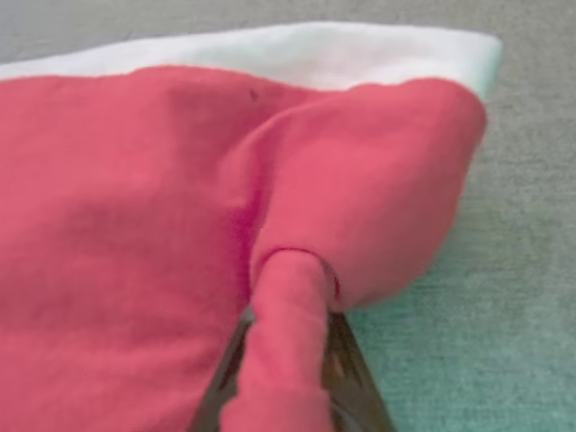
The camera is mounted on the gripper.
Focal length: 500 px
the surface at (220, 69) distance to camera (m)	0.121
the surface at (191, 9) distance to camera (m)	0.206
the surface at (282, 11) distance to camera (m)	0.194
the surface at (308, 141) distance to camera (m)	0.108
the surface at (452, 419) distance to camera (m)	0.095
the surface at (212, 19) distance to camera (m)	0.197
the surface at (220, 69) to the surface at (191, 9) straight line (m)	0.099
